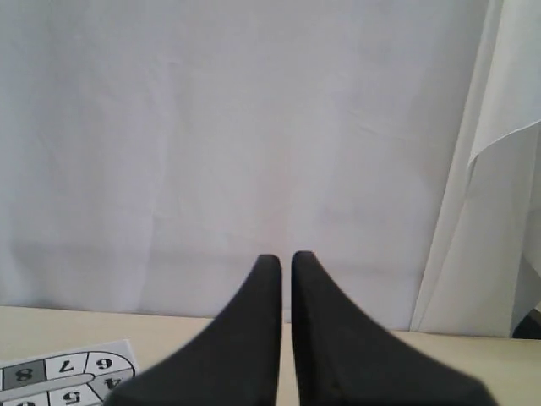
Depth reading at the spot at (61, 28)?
24.9 inches
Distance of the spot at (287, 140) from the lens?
26.9 inches
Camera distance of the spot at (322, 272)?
3.9 inches
